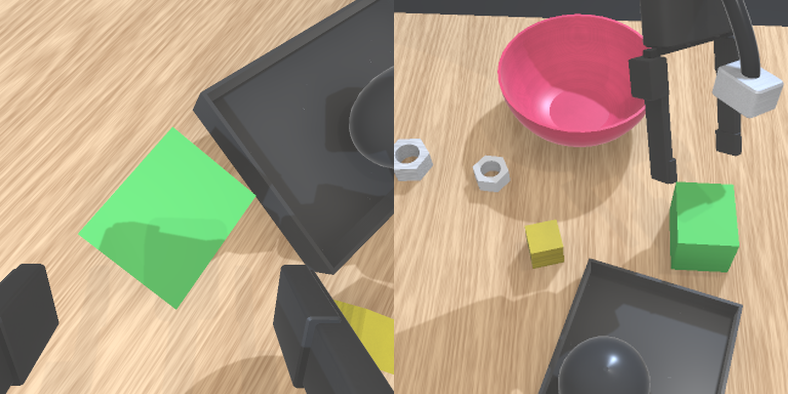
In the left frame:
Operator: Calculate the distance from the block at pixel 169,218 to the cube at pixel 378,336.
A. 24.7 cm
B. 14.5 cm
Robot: B
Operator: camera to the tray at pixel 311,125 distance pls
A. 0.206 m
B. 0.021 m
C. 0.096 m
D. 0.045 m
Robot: A
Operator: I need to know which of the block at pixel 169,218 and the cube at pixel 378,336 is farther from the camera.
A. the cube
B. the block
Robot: A
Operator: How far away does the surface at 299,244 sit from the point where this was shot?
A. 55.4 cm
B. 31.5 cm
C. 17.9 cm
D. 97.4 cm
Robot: C
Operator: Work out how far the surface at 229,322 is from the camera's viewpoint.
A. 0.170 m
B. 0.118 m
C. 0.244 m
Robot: A
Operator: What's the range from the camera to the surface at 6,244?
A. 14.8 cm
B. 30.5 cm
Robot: A
